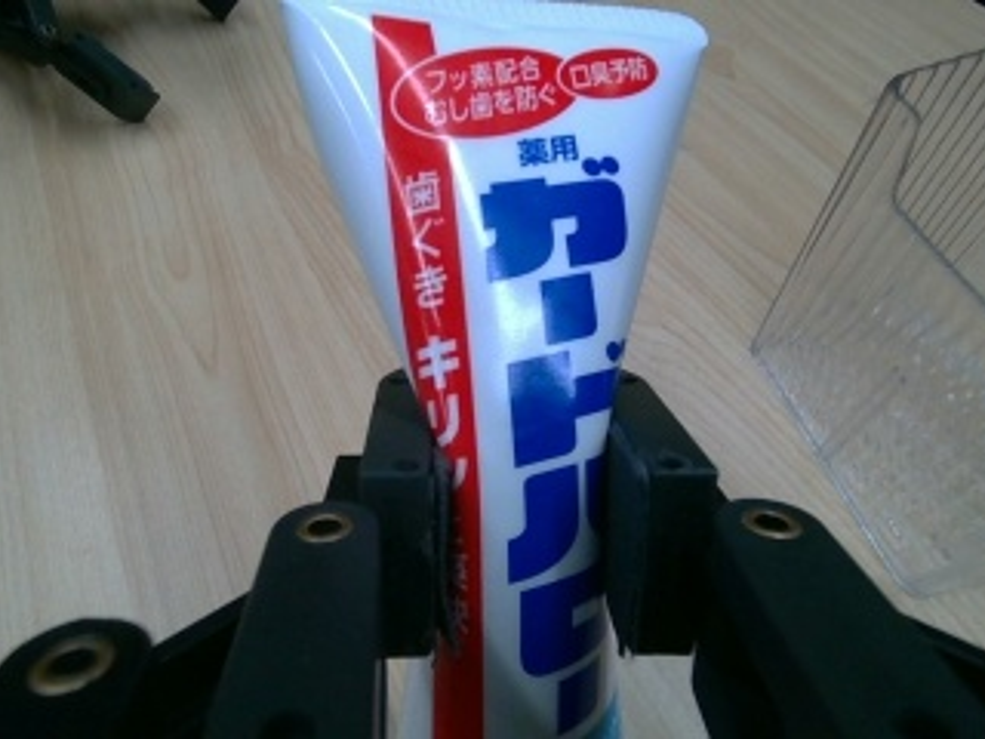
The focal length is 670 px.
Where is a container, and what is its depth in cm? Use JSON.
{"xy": [955, 337], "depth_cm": 15.3}
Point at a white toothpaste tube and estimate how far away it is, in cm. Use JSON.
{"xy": [524, 263], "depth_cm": 7.9}
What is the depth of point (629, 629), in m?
0.080
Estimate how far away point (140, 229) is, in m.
0.278
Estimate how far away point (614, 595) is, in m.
0.085
